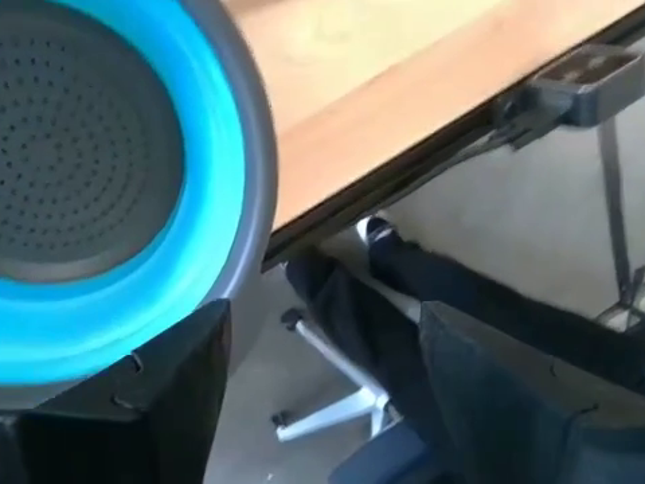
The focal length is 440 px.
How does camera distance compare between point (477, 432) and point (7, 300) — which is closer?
point (477, 432)

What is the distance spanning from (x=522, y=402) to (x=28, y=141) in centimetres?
23.8

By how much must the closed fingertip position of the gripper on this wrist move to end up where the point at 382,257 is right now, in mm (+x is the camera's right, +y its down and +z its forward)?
(169, 25, 1167)

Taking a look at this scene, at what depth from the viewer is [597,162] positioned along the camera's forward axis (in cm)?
151.4

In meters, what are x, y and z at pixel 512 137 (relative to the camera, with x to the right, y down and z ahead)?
(0.119, -0.066, 0.286)

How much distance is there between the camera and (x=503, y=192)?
4.681 ft

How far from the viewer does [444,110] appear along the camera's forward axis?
0.969 ft

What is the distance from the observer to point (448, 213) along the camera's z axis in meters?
1.377

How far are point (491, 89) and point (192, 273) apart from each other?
0.769ft

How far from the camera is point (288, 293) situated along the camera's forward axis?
125.9 cm

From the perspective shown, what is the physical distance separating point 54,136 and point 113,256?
73 millimetres

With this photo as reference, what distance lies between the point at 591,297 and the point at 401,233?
3.171 ft

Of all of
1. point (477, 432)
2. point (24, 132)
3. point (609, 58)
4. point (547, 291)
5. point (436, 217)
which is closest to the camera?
point (477, 432)

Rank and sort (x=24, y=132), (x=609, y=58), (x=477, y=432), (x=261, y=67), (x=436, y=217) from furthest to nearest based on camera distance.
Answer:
(x=436, y=217) > (x=609, y=58) > (x=261, y=67) > (x=24, y=132) > (x=477, y=432)

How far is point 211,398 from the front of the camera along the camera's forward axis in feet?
0.280

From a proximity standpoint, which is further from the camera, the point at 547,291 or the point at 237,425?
the point at 547,291

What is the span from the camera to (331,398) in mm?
1463

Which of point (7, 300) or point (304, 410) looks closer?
point (7, 300)

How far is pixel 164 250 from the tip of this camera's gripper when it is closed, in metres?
0.136

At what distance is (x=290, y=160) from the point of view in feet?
0.876

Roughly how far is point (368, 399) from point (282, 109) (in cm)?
126.8

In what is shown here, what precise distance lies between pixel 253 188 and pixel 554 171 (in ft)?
4.986

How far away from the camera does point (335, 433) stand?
1535 millimetres

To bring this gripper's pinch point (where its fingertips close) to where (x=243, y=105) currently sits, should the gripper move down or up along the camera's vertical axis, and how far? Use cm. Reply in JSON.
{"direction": "up", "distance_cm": 7.2}

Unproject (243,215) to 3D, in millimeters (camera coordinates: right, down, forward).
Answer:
(-33, -11, 177)

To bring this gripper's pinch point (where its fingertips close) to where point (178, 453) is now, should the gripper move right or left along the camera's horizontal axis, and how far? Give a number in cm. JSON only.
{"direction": "left", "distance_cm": 2.3}

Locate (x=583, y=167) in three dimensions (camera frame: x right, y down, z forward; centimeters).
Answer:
(85.5, -24.5, 150.5)
